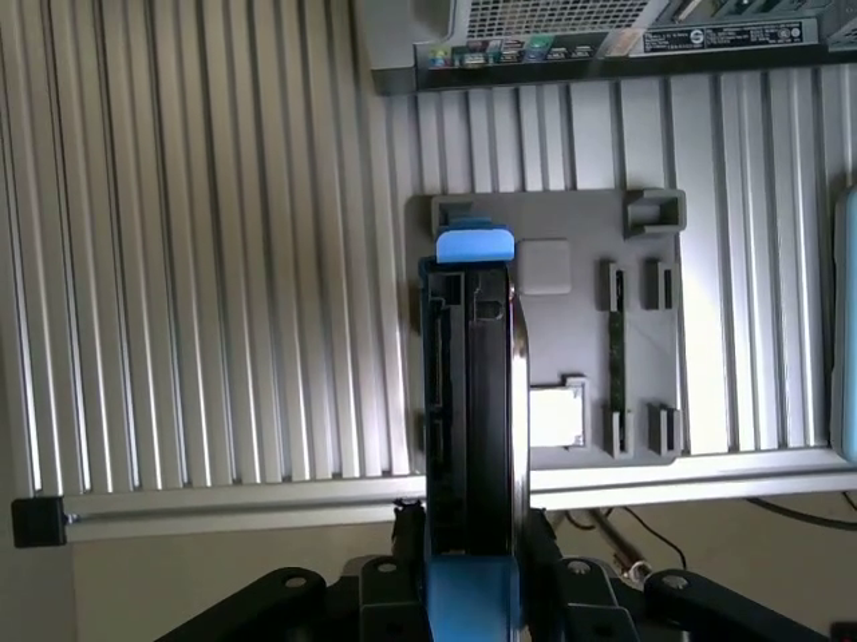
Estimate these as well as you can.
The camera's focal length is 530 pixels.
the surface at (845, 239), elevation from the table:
26 millimeters
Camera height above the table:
412 millimeters
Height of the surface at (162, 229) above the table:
0 millimeters
